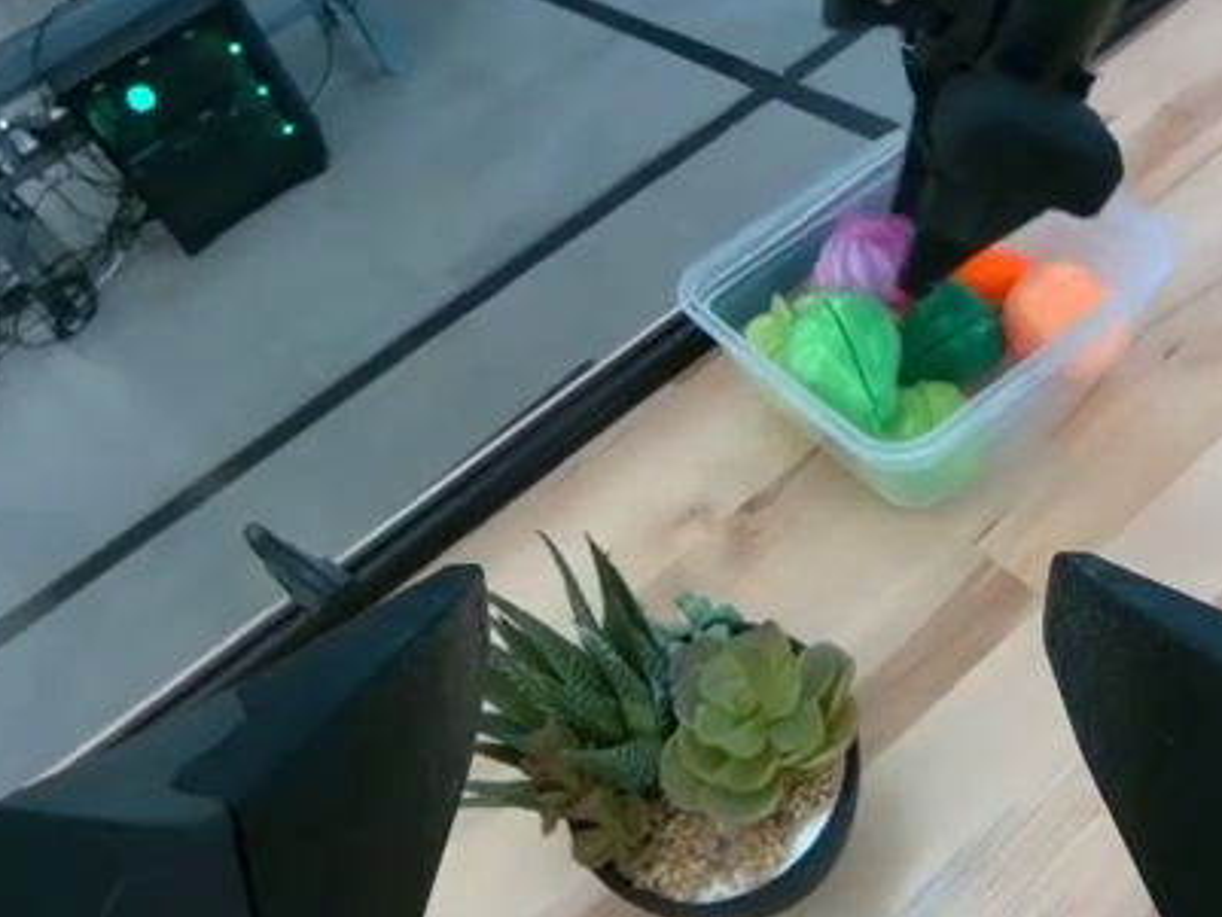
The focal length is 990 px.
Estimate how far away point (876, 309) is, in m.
0.43
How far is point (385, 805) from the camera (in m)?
0.08
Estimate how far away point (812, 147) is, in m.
2.13
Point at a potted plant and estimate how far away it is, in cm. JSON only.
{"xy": [671, 729], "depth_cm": 32.4}
